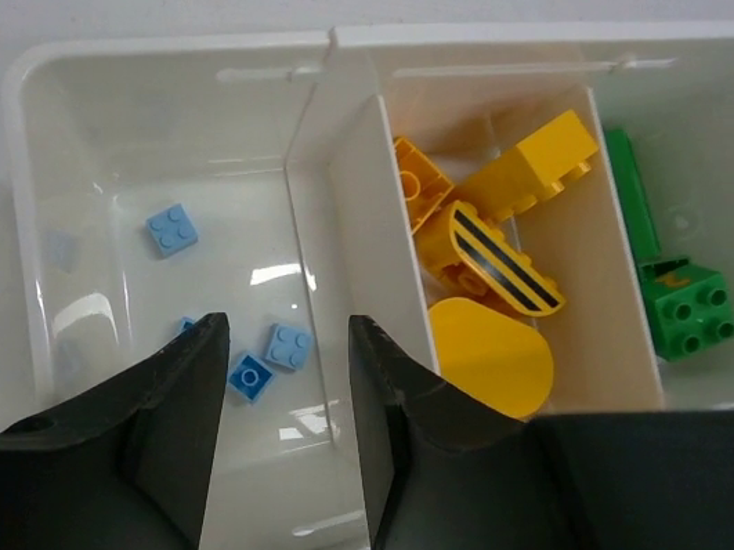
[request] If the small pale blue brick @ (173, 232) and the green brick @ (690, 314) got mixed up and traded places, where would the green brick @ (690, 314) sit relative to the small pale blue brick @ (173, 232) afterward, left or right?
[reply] left
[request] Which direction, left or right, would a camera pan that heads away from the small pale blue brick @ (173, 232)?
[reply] right
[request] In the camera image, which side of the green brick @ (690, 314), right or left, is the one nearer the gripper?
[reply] left
